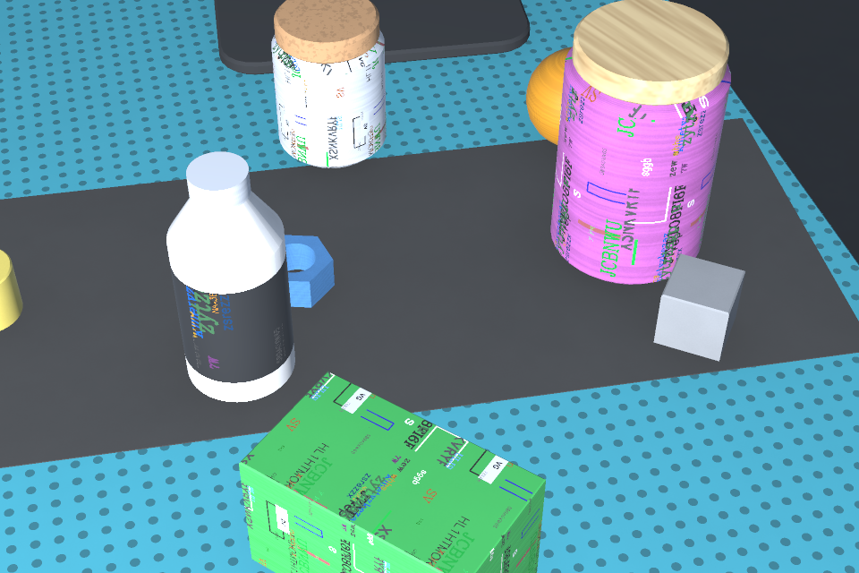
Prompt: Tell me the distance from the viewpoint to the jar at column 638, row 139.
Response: about 73.7cm

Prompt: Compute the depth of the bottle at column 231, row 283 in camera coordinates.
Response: about 69.0cm

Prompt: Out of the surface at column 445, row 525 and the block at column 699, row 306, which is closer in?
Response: the surface at column 445, row 525

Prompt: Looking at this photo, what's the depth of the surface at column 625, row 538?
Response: about 68.7cm

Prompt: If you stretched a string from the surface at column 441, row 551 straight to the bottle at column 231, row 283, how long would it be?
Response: about 18.1cm

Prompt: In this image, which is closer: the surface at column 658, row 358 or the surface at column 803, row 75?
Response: the surface at column 658, row 358

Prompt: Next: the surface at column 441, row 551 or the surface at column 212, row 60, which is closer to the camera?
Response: the surface at column 441, row 551

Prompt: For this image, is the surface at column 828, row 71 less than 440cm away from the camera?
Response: yep

